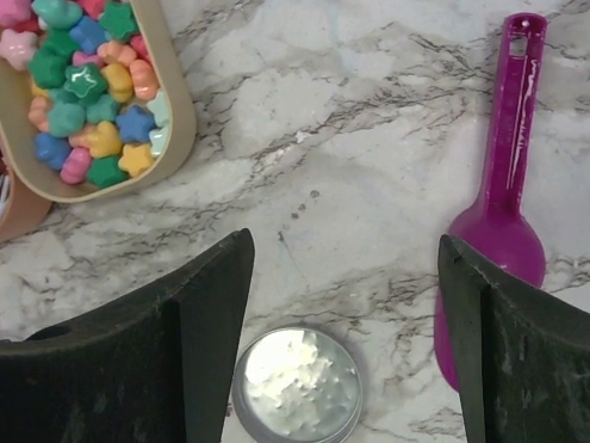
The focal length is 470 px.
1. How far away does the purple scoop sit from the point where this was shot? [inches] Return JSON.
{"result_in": 10.4}
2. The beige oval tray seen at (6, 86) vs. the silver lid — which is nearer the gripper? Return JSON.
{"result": "silver lid"}
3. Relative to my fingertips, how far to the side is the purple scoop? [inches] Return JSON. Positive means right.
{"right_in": 3.2}
